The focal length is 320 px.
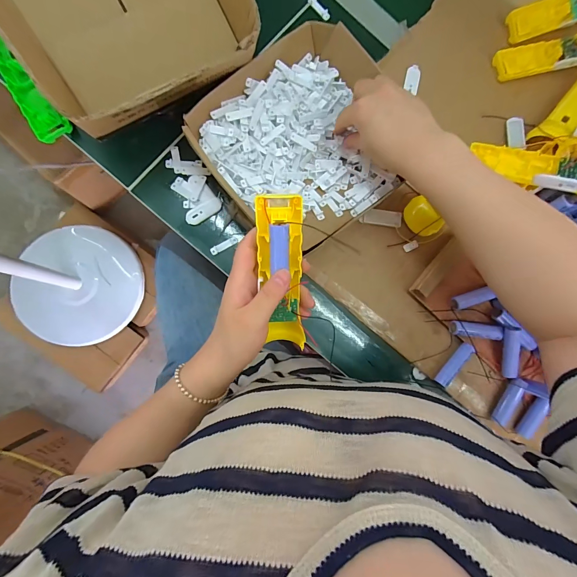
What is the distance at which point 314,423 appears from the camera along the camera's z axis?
0.791ft

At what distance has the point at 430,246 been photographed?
43.3 centimetres

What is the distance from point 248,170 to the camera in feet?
1.313

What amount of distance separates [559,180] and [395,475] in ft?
1.268

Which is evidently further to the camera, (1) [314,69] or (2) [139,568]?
(1) [314,69]

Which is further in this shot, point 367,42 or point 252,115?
point 367,42

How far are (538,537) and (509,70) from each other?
564 millimetres

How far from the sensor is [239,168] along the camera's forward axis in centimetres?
39.7

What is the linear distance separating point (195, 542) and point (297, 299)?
20.5cm

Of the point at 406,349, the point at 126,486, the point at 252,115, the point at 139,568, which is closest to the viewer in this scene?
the point at 139,568

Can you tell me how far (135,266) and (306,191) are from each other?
0.769 metres

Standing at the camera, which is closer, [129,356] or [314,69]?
[314,69]

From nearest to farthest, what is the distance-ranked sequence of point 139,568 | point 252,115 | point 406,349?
point 139,568
point 252,115
point 406,349

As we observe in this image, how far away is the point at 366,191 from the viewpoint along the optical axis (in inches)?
16.36

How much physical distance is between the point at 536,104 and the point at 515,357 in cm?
36.2

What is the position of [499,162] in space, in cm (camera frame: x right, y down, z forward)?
(26.3, -15.6, 40.1)

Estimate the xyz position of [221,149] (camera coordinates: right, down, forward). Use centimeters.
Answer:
(-8.1, -16.8, 38.8)

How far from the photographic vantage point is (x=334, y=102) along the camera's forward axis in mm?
408

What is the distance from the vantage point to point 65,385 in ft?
3.384

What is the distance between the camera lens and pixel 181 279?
0.543m

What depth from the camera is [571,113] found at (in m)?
0.447

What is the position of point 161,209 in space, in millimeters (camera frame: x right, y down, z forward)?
(-166, -104, 423)

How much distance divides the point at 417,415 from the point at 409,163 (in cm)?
23.5
